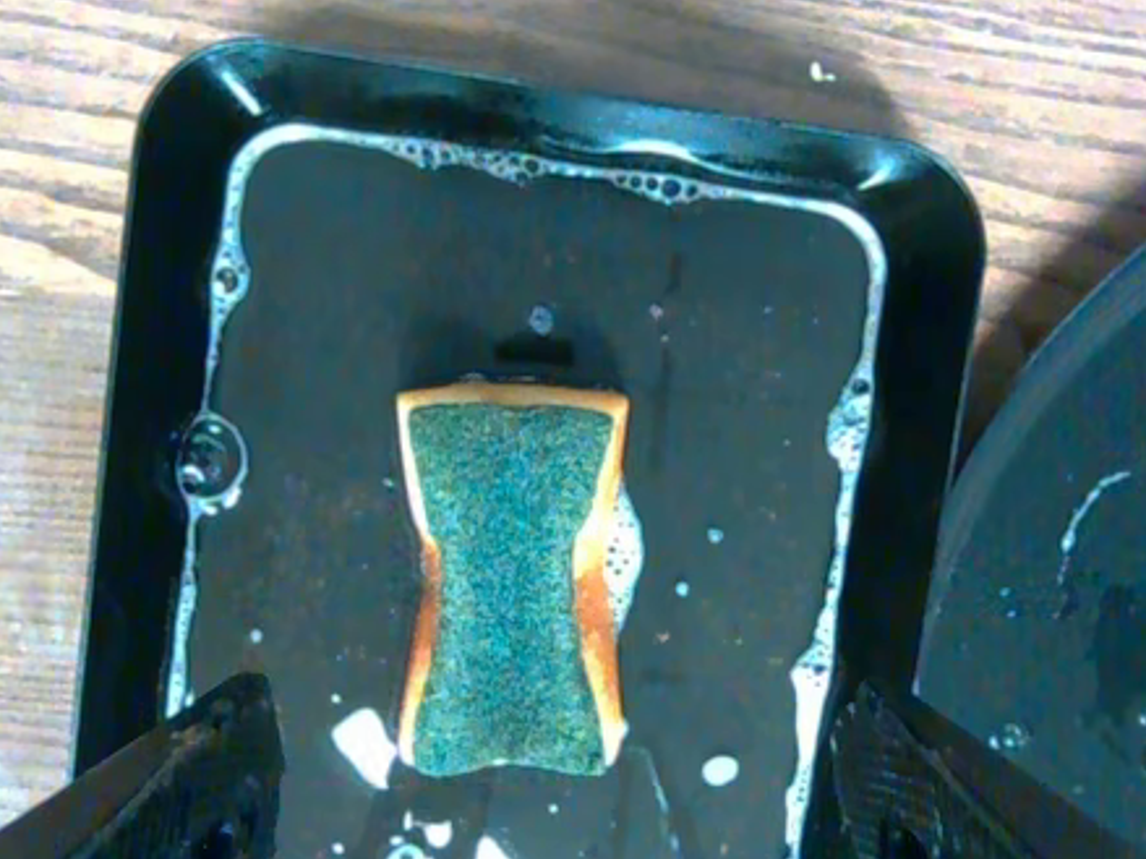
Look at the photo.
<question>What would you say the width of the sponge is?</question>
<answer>1.7 inches</answer>
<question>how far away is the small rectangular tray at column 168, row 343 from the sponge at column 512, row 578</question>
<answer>3.8 inches</answer>
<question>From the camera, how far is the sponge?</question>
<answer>7.6 inches</answer>
